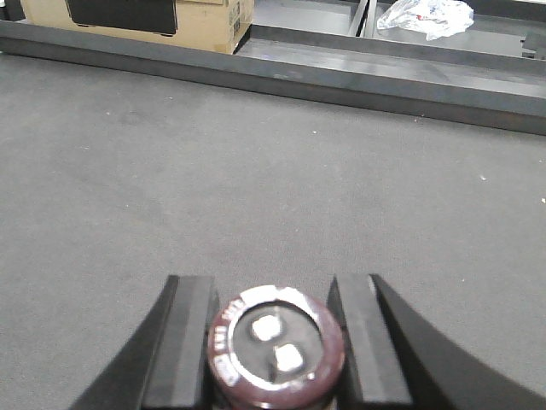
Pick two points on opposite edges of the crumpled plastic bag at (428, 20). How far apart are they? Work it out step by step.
True span ~ 32.1 cm
Endpoints: (377, 20), (473, 20)
Span in the image = 473 - 377 = 96 px
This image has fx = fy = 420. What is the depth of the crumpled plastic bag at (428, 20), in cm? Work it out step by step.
Distance = focal length * true span / span in the image = 420 * 32.1 / 96 = 140.4 cm
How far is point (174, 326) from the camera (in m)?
0.092
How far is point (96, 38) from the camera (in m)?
0.912
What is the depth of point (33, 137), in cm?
74.8
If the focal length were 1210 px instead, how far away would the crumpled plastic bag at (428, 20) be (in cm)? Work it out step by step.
Distance = focal length * true span / span in the image = 1210 * 32.1 / 96 = 404.6 cm
